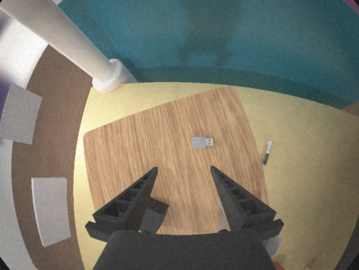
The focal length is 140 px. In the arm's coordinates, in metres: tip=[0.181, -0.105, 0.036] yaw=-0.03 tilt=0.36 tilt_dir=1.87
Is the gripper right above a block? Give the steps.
Block: at (153, 215)
Spot straight below the gripper: (189, 165)
Offset right in the picture ≈ -0.048 m
Offset up in the picture ≈ -0.072 m
Picture right, in the arm's axes = (cos(yaw), sin(yaw)) = (cos(-0.03), sin(-0.03)) = (1.000, -0.030)
Picture up, in the arm's axes = (-sin(yaw), cos(yaw)) = (0.030, 1.000)
Move = offset right × picture right + offset up × picture up = -0.048 × (1.000, -0.030) + (-0.072) × (0.030, 1.000) = (-0.050, -0.071) m
Target = tip + move = (0.181, -0.105) + (-0.050, -0.071) = (0.131, -0.176) m
Length of the move = √((-0.050)² + (-0.071)²) = 0.087 m
Lined up (within 0.02 m)? 0.087 ≥ 0.02, so no
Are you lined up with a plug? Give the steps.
Plug: at (201, 142)
Spot straight below the gripper: (189, 165)
Offset right in the picture ≈ 0.021 m
Offset up in the picture ≈ 0.037 m
Picture right, in the arm's axes = (cos(yaw), sin(yaw)) = (cos(-0.03), sin(-0.03)) = (1.000, -0.030)
Picture up, in the arm's axes = (-sin(yaw), cos(yaw)) = (0.030, 1.000)
Move = offset right × picture right + offset up × picture up = 0.021 × (1.000, -0.030) + 0.037 × (0.030, 1.000) = (0.022, 0.036) m
Target = tip + move = (0.181, -0.105) + (0.022, 0.036) = (0.203, -0.069) m
Length of the move = √(0.022² + 0.036²) = 0.042 m
Lined up (within 0.02 m)? 0.042 ≥ 0.02, so no
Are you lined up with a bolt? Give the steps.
Bolt: at (267, 152)
Spot straight below the gripper: (189, 165)
Offset right in the picture ≈ 0.135 m
Offset up in the picture ≈ 0.014 m
Picture right, in the arm's axes = (cos(yaw), sin(yaw)) = (cos(-0.03), sin(-0.03)) = (1.000, -0.030)
Picture up, in the arm's axes = (-sin(yaw), cos(yaw)) = (0.030, 1.000)
Move = offset right × picture right + offset up × picture up = 0.135 × (1.000, -0.030) + 0.014 × (0.030, 1.000) = (0.135, 0.010) m
Target = tip + move = (0.181, -0.105) + (0.135, 0.010) = (0.316, -0.095) m
Length of the move = √(0.135² + 0.010²) = 0.135 m
Lined up (within 0.02 m)? 0.135 ≥ 0.02, so no
